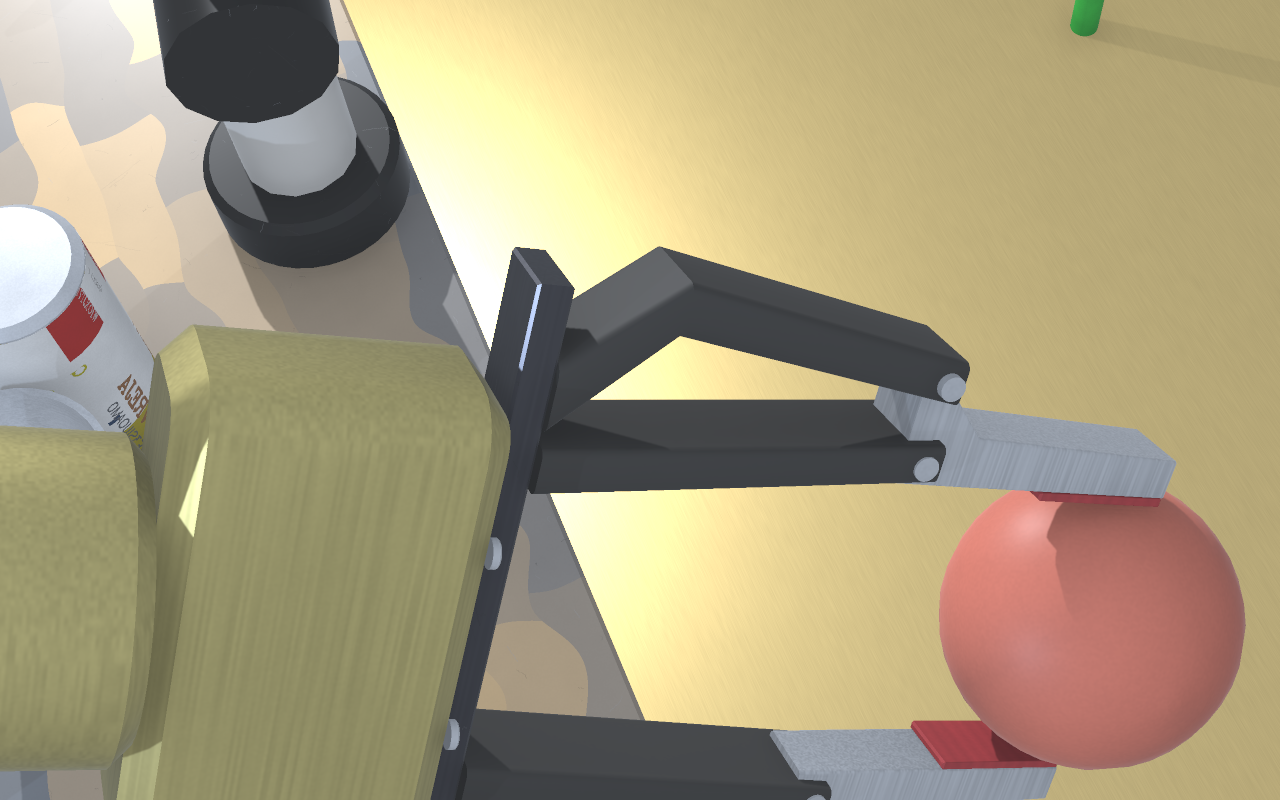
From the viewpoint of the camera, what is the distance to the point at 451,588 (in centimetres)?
27.3

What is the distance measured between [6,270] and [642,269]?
49.7cm

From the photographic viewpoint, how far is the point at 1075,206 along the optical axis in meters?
1.736

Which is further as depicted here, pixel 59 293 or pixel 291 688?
pixel 59 293

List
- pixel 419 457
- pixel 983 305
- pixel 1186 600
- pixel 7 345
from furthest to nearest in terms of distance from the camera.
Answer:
pixel 983 305
pixel 7 345
pixel 1186 600
pixel 419 457

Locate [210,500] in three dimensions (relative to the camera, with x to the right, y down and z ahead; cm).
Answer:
(-6.0, 1.4, 25.3)

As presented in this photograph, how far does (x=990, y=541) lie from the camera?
0.333 m

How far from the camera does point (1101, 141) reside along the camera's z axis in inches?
69.69

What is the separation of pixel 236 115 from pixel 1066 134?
1193mm

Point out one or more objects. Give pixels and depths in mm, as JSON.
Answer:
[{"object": "ball", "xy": [1091, 627], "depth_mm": 317}]

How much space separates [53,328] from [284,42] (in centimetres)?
14.6

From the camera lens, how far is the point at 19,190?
882 mm

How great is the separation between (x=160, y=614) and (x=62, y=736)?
22 millimetres

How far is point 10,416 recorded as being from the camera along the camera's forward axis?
2.397ft

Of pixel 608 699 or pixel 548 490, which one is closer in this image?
pixel 548 490

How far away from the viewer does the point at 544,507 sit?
78.0cm

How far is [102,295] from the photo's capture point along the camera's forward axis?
0.732 meters

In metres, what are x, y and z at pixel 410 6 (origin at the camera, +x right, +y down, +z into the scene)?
(-0.244, -0.419, 1.914)
